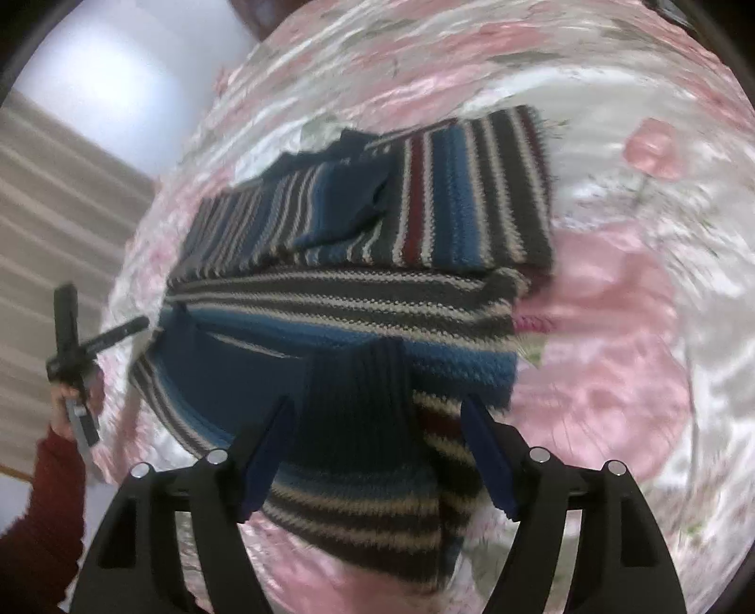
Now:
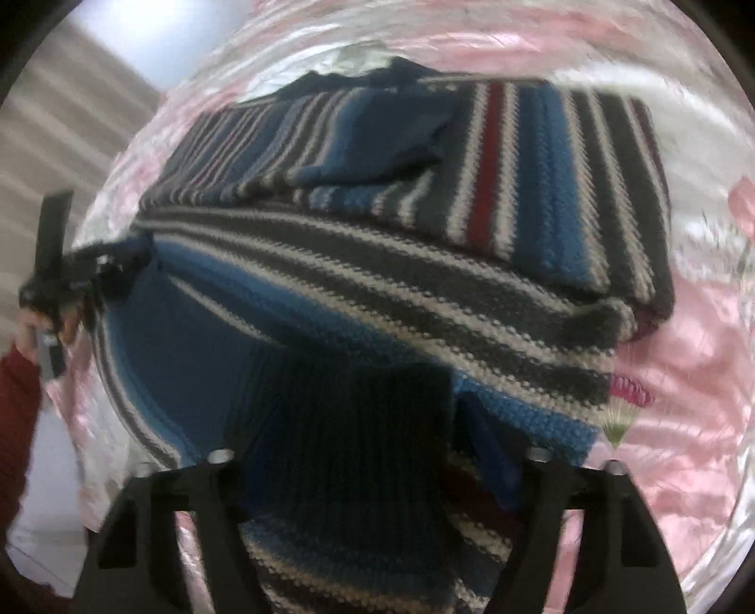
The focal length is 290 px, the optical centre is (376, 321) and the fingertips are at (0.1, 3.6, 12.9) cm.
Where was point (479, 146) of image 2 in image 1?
[409, 193]
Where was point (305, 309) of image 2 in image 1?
[317, 331]
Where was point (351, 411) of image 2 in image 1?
[353, 384]
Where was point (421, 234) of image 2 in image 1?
[380, 266]
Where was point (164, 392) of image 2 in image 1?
[221, 416]
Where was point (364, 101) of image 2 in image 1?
[328, 175]
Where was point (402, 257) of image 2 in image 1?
[371, 283]
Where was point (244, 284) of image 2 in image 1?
[272, 326]
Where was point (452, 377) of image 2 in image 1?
[404, 342]
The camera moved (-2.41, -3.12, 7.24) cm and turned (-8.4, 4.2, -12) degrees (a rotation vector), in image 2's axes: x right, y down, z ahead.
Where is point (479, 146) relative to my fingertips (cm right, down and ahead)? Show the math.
Same point in image 1: (409, 193)
Lens distortion: too large to triangulate
Estimated depth ~ 14.3 cm
Right of the camera ~ 6.2 cm
Down from the camera ~ -10.6 cm
From the fingertips = (right, down, depth) - fingertips = (6.2, -10.6, 14.3) - (0.1, 3.6, 12.9) = (6.1, -14.2, 1.4) cm
Between the fingers? no
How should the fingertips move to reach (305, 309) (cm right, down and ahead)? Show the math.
Same point in image 1: (317, 331)
Lens distortion: small
With the camera's turn undone = (317, 331) rotated by (8.4, -4.2, 12) degrees = (298, 273)
Shift in y = 273 - 309 = -36 px
Pixels from centre = 273 - 321 = -48 px
Depth = (focal length * move down - pixels from centre * move ahead) / shift = (290 * (-3.12) - (-48) * 7.24) / (-36) = (-904.8 - (-347.52)) / (-36) = -557.28 / (-36) = 15.5 cm
Right of the camera = (x - centre x) * depth / focal length = (305 - 376) * 15.5 / 290 = -3.8 cm
Down from the camera = (y - centre y) * depth / focal length = (309 - 321) * 15.5 / 290 = -0.6 cm
From the fingertips = (right, down, depth) - fingertips = (-3.8, -0.6, 15.5) - (0.1, 3.6, 12.9) = (-3.9, -4.2, 2.6) cm
Between the fingers? no
